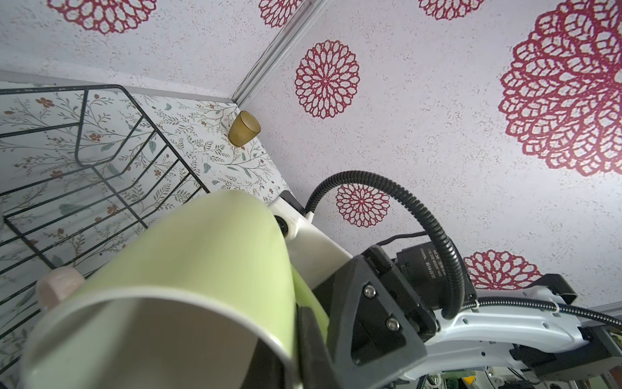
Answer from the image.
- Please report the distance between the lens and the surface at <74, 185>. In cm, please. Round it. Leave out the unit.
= 30
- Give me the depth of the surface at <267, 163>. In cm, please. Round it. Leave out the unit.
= 73
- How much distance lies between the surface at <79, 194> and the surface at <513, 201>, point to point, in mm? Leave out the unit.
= 907
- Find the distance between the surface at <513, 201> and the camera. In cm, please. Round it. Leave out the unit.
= 62
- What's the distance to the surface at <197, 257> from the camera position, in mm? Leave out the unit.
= 68
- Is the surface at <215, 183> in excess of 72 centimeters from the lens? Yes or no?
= no
